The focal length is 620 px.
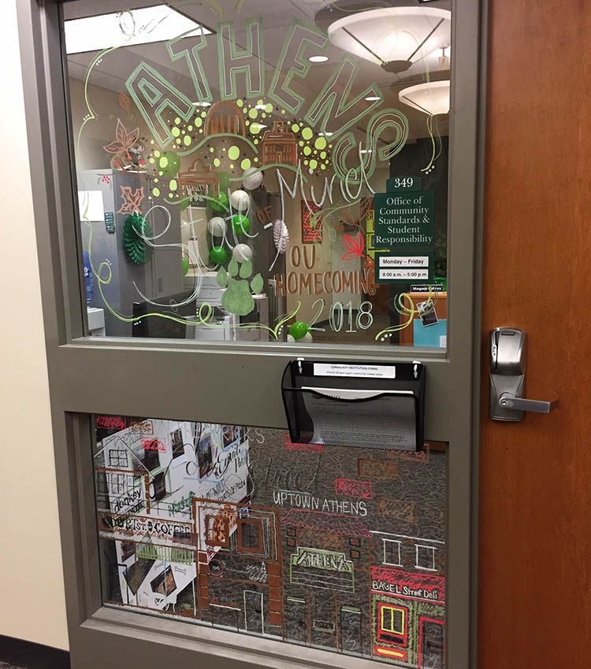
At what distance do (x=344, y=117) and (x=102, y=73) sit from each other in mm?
723

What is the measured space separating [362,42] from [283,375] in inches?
33.4

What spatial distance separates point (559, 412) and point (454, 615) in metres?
0.58

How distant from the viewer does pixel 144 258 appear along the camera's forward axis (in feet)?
5.84

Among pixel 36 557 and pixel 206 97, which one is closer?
pixel 206 97

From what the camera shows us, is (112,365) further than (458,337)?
Yes

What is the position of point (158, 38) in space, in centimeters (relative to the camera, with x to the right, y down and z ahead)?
(-37, -81, 169)

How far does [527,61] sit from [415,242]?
46 centimetres

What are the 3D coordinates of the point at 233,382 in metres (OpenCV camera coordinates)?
(-0.17, 0.13, 1.69)

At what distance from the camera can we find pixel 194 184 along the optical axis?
1.71m

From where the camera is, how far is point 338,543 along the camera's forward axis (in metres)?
1.71

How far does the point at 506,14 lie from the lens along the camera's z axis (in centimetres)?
138

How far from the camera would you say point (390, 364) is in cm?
154

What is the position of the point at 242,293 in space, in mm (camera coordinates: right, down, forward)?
(-146, -112, 1702)

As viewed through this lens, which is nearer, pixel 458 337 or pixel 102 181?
pixel 458 337

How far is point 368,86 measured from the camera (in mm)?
1514

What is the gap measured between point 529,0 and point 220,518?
155cm

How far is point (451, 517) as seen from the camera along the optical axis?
1538mm

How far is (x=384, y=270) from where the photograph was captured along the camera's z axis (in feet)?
5.12

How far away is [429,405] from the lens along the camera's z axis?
1.52 meters

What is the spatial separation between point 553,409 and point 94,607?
4.99 feet
